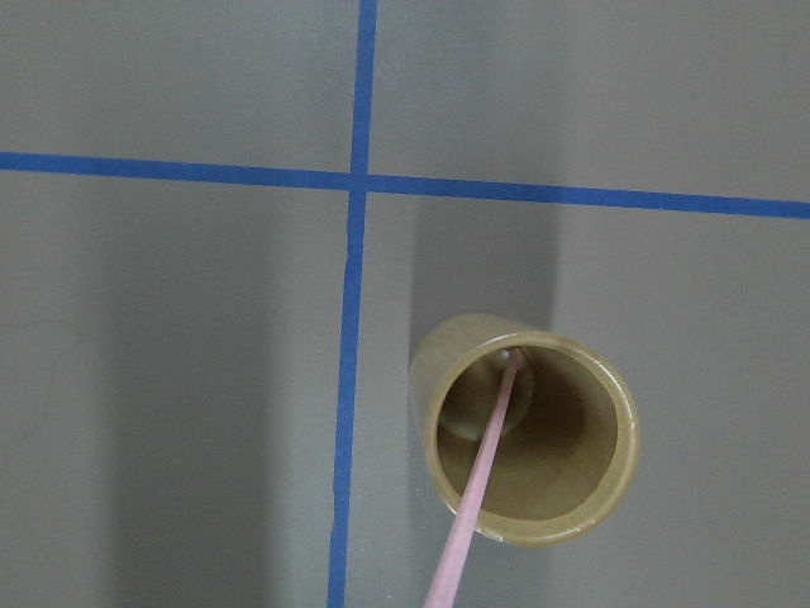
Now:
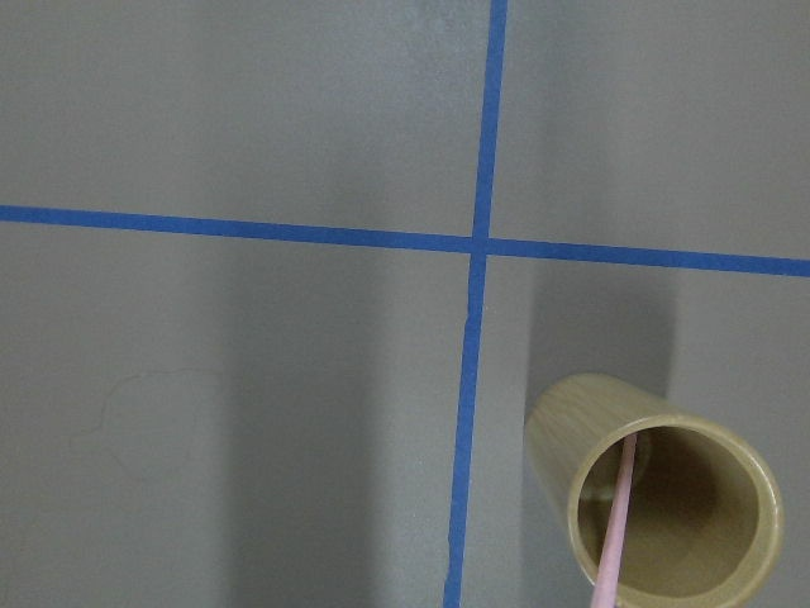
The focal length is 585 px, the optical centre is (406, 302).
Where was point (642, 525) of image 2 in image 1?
[517, 456]
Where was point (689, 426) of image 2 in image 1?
[545, 343]
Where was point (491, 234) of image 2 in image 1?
[370, 170]
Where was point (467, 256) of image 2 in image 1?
[346, 193]
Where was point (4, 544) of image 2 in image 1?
out of view
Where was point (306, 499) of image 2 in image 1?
[181, 456]
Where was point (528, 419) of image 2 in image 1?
[412, 362]
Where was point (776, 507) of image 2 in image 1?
[632, 421]
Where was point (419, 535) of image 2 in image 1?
[303, 486]
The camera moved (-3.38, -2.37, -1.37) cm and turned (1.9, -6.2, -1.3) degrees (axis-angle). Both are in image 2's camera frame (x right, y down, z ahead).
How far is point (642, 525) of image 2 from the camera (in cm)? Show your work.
Match in image 1: (517, 456)
Lens distortion: small
With the camera's turn undone = (517, 456) rotated by (-1.9, 6.2, 1.3) degrees = (582, 485)
Disparity in x = 582 - 642 = -60 px
Pixels from centre = 582 - 406 = 176 px
Depth = (focal length · move right - pixels from centre · move ahead) / disparity = (585 · (-3.38) - 176 · (-1.37)) / (-60) = (-1977.3 - (-241.12)) / (-60) = -1736.18 / (-60) = 28.9 cm
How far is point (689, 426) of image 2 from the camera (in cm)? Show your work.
Match in image 1: (545, 343)
Lens distortion: small
With the camera's turn undone = (545, 343) rotated by (-1.9, 6.2, 1.3) degrees = (613, 368)
Disparity in x = 613 - 689 = -76 px
Pixels from centre = 613 - 406 = 207 px
Depth = (focal length · move right - pixels from centre · move ahead) / disparity = (585 · (-3.38) - 207 · (-1.37)) / (-76) = (-1977.3 - (-283.59)) / (-76) = -1693.71 / (-76) = 22.3 cm
